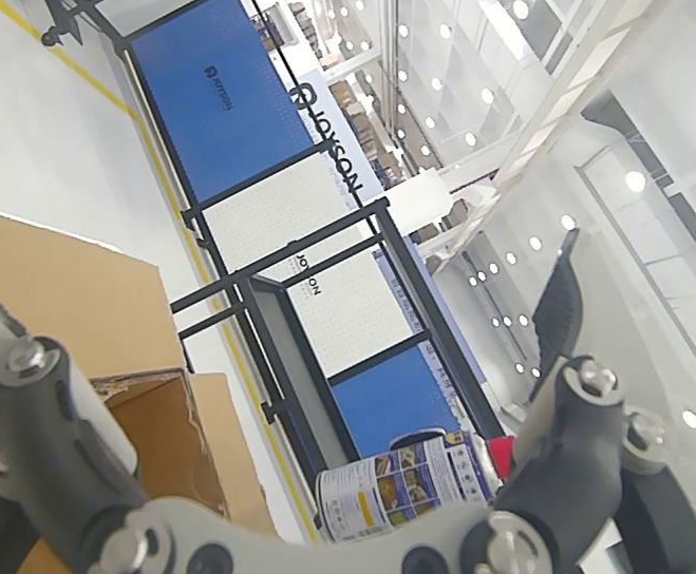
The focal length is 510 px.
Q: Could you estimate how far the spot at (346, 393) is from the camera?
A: Estimated at 321.0 centimetres.
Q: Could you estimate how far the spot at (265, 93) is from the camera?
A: Estimated at 337.8 centimetres.
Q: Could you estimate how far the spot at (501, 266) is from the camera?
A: Estimated at 598.3 centimetres.
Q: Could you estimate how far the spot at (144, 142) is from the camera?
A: Estimated at 318.8 centimetres.
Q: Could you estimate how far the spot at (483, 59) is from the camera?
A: Estimated at 527.4 centimetres.
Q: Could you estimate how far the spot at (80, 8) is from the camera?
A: Estimated at 279.0 centimetres.
